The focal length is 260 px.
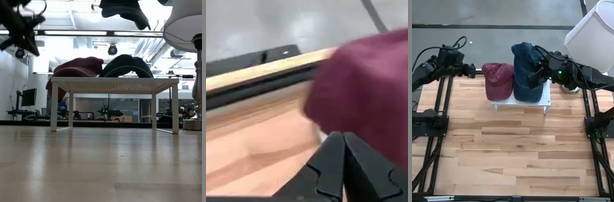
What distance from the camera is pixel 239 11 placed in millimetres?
1537

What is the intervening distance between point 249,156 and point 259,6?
1430mm

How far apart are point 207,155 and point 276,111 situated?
11.2 cm

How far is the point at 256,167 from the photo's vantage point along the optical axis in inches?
13.64

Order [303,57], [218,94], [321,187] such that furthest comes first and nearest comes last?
[303,57]
[218,94]
[321,187]

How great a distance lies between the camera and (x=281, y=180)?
13.71 inches

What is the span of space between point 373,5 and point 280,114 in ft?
5.740

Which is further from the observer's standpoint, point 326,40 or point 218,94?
point 326,40

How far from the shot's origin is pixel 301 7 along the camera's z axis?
1.722 meters

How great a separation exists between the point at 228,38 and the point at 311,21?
55.4 cm

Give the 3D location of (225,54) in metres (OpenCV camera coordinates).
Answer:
(-0.427, -0.243, 1.387)

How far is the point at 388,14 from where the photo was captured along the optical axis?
6.224 feet

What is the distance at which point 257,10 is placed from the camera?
5.204 feet

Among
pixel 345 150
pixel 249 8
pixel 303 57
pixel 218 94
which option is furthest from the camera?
pixel 249 8

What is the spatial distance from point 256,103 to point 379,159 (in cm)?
32.4

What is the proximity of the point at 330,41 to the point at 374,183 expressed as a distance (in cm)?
166.8

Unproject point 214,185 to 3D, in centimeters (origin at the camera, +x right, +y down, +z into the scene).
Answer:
(-11.3, 10.4, 32.1)

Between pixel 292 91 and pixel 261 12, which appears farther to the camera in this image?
pixel 261 12

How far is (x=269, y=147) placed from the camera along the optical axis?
36.4 cm

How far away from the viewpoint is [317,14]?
1747 mm

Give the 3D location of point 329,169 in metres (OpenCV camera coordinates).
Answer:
(0.006, 0.019, 0.072)

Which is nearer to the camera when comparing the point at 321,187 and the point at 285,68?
the point at 321,187

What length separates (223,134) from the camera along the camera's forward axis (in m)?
0.352
